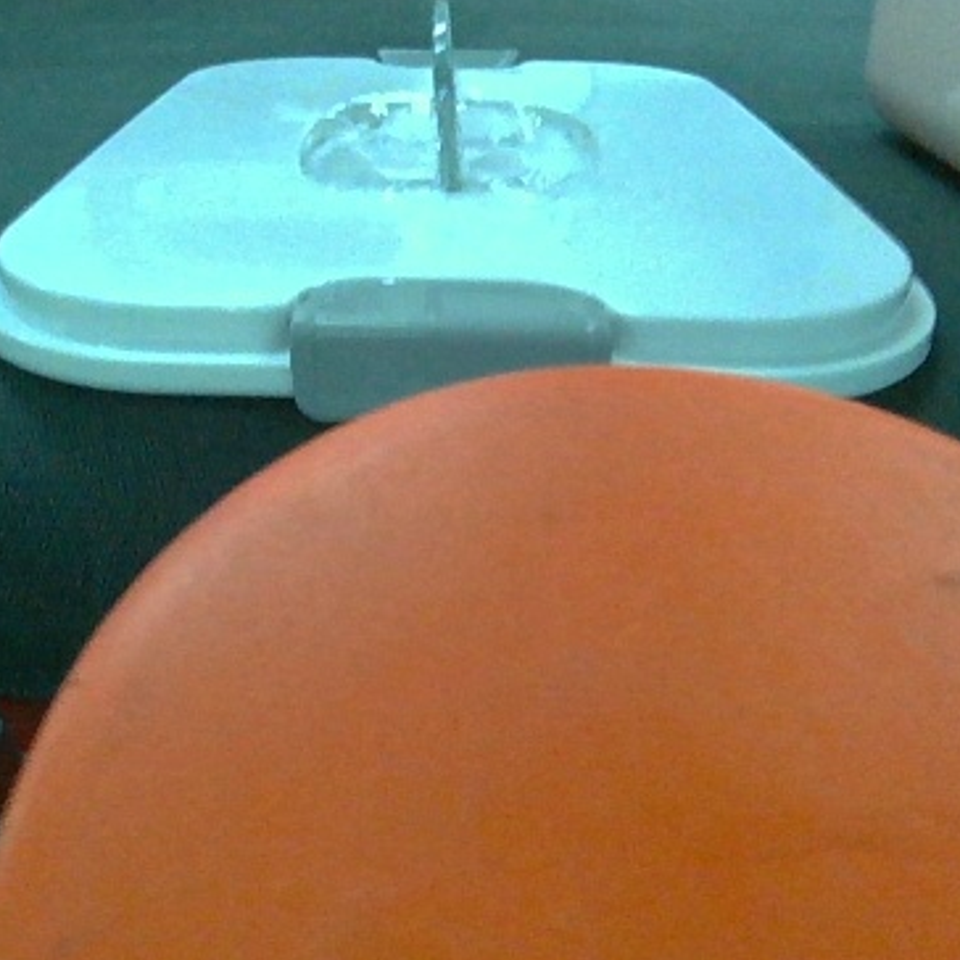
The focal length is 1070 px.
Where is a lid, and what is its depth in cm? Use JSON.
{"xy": [629, 188], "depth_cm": 31.2}
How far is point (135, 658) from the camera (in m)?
0.065
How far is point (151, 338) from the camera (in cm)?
24.0
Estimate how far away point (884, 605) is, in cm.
6.5
